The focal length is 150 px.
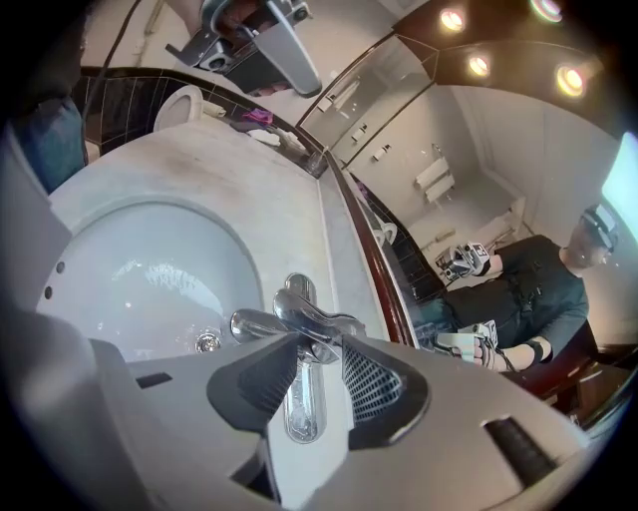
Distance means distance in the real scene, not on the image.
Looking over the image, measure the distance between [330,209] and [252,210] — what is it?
0.274 metres

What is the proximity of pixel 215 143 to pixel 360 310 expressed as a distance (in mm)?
632

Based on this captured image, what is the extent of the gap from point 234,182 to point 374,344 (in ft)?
1.391

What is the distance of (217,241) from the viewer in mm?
236

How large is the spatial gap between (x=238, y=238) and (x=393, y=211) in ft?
5.595

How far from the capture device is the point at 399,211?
5.100 ft

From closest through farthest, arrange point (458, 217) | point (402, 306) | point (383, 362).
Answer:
point (383, 362), point (402, 306), point (458, 217)

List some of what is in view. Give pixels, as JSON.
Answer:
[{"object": "lever", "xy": [304, 312]}]

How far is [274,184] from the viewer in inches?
17.37

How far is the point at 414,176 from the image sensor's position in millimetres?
1210

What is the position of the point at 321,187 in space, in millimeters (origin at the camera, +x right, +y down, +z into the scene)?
(6, -338, 671)

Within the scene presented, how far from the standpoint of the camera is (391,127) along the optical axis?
924 mm

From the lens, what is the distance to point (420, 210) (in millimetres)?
1509

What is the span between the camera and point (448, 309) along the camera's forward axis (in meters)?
0.545

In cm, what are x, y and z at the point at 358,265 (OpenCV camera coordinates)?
(7.9, 1.5, 30.6)

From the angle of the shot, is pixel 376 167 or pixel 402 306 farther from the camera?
pixel 376 167

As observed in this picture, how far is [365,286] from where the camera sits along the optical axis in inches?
10.72
